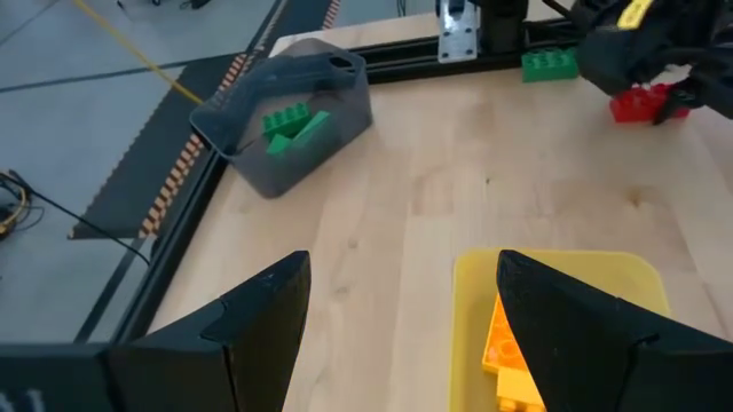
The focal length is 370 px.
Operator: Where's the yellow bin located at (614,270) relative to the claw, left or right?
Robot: Right
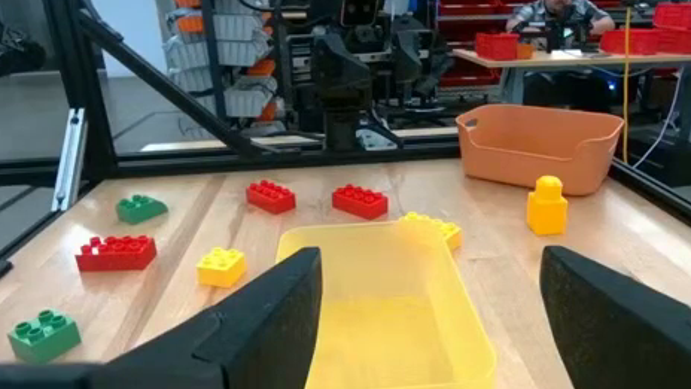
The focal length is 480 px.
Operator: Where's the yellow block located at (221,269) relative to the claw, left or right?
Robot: Left
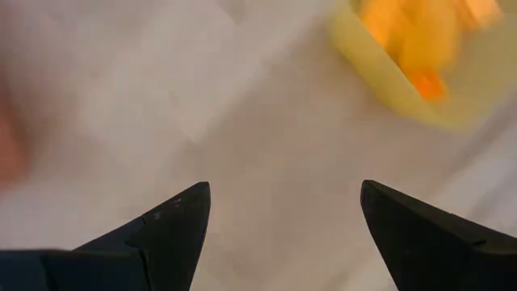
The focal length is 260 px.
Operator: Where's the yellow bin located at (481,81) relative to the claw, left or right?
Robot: Right
